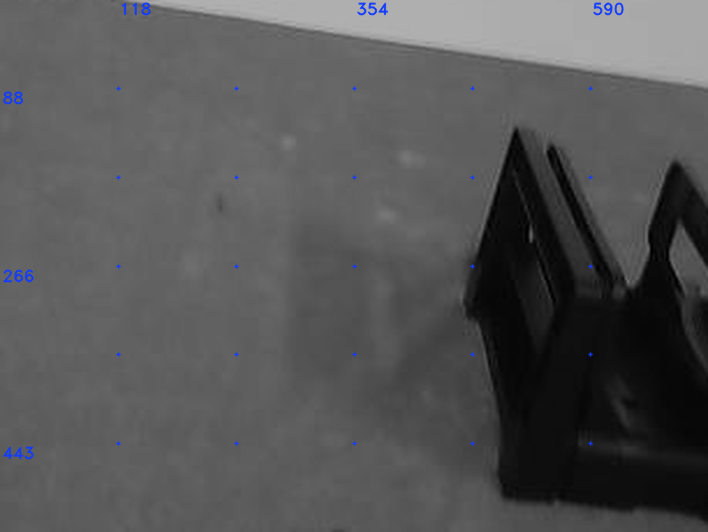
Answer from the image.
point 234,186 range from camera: 48.7cm
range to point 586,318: 29.5cm
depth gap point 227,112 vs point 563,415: 24.9cm
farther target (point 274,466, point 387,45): Point 387,45
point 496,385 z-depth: 37.7cm
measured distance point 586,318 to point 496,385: 8.7cm
